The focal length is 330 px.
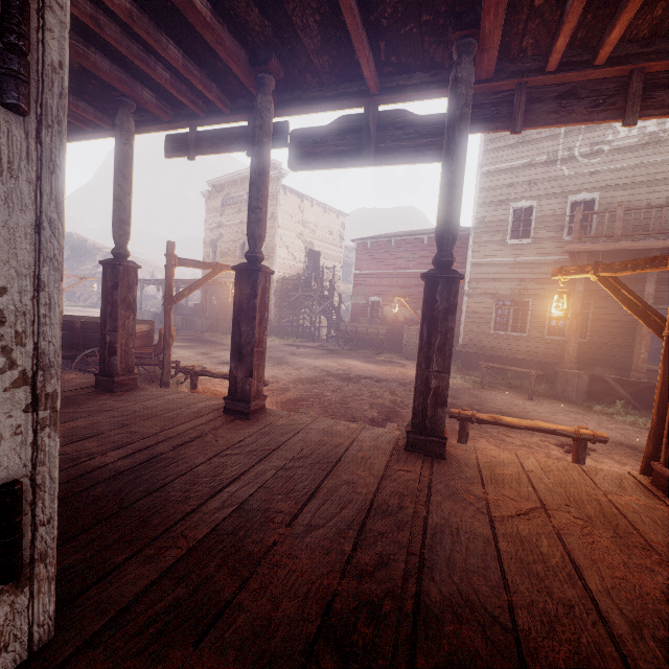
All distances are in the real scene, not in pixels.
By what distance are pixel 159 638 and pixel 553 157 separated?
1721 centimetres

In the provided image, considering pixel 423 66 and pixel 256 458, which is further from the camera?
pixel 423 66

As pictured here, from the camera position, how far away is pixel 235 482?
2.29m

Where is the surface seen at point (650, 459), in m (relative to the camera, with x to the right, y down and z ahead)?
(3.19, 1.26, 3.38)

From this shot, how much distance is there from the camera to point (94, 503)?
197 centimetres

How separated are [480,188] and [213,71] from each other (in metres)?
14.1

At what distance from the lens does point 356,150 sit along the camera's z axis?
12.9 ft

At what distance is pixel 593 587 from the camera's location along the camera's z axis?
1.60 m

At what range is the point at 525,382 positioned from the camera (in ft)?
41.1

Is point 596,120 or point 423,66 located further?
point 423,66

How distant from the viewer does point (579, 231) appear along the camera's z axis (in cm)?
1110

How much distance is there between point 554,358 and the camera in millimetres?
13227

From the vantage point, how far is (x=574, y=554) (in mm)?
1826

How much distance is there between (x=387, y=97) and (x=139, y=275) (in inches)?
2605

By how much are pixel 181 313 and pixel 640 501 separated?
3341 centimetres

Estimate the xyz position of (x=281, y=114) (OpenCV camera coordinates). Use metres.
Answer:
(-0.66, -2.74, 4.16)

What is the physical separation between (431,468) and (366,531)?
3.55ft

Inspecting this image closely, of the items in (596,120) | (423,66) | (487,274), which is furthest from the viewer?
(487,274)

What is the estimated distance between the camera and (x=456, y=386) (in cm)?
1153

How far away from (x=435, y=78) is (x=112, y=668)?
190 inches

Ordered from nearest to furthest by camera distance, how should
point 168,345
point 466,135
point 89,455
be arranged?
1. point 89,455
2. point 466,135
3. point 168,345

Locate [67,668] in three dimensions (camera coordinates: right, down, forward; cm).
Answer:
(-87, 109, 109)
